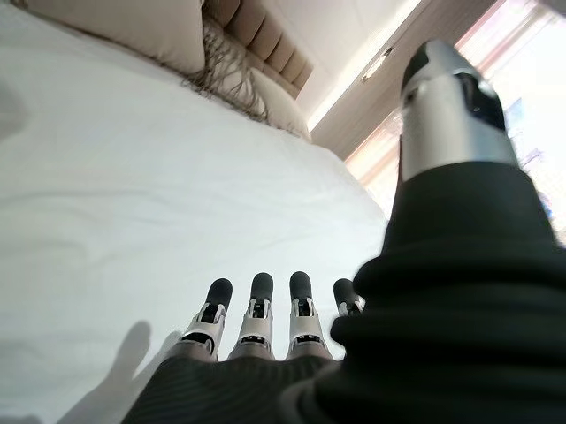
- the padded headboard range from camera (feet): 4.9
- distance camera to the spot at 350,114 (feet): 8.8
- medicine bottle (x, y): No medicine bottle visible.
